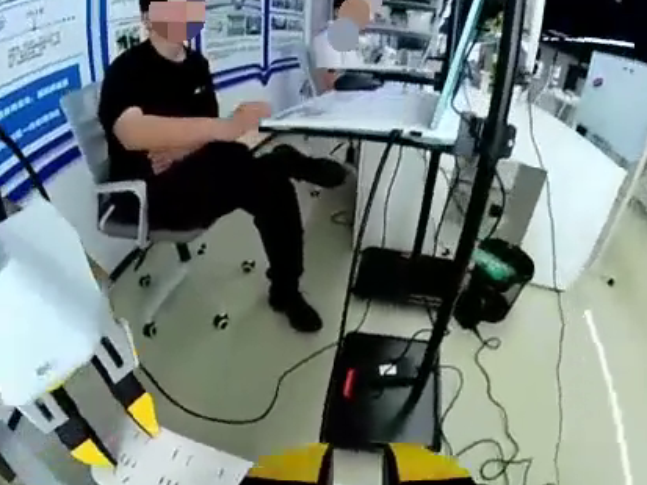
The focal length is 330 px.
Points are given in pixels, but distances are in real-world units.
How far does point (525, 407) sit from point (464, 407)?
0.811 feet

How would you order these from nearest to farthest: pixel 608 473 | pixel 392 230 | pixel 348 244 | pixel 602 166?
pixel 608 473
pixel 602 166
pixel 392 230
pixel 348 244

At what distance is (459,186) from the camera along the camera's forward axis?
1360 mm

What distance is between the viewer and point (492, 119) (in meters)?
0.453

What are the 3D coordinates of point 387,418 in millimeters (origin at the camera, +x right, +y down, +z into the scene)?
(186, 523, 870)

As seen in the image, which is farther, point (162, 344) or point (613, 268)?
point (613, 268)

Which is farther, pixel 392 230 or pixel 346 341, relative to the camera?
pixel 392 230

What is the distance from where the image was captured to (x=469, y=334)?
120.1 centimetres

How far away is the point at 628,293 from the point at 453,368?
1491 millimetres

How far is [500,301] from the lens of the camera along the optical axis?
1186 mm

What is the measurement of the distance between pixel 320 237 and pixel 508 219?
0.982 m

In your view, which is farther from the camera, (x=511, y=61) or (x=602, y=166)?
(x=602, y=166)

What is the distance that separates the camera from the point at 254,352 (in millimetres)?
1169

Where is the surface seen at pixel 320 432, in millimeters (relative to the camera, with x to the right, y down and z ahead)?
(-20, 581, 895)

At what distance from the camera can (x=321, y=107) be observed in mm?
516

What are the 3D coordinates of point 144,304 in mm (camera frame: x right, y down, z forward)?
(-850, 256, 1380)

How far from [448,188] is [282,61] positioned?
8.383ft

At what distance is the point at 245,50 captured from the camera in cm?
235.9

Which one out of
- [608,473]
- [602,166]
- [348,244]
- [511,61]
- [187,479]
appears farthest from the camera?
[348,244]

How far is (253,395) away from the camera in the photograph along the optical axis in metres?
1.021

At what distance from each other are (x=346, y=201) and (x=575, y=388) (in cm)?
170.2

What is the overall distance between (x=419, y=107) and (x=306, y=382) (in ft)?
3.047

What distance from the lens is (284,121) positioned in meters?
0.448
